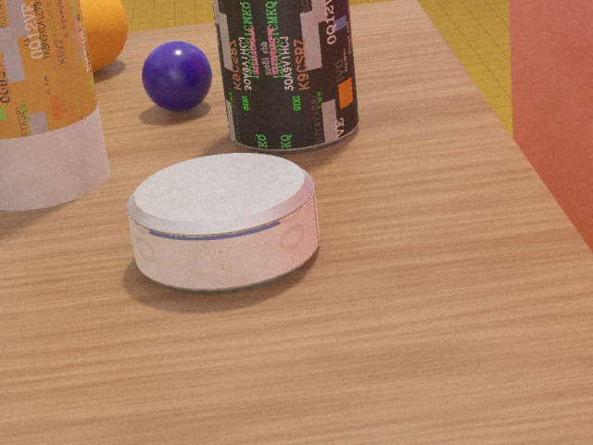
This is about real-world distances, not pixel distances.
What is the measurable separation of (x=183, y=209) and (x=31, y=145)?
0.131 metres

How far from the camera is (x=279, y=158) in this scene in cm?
59.0

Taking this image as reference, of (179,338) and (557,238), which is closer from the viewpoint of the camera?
(179,338)

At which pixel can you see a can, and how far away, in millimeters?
(223,222), 532 millimeters

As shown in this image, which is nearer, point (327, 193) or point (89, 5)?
point (327, 193)

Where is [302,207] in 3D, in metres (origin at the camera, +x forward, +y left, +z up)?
(0.549, -0.003, 0.007)

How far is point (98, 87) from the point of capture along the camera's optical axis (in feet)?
2.728

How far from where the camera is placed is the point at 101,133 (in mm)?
677

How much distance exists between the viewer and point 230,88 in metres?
0.687

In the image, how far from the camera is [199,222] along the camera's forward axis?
1.750 feet

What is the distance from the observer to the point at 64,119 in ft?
2.114

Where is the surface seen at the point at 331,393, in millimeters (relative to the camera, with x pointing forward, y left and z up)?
(467, -13, -63)

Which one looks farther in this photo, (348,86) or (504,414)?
(348,86)

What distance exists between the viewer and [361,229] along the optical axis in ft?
1.945

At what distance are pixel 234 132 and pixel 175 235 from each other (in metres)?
0.173

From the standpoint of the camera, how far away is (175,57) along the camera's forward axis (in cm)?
74.6

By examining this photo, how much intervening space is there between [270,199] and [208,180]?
0.041 m

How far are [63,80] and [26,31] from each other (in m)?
0.033
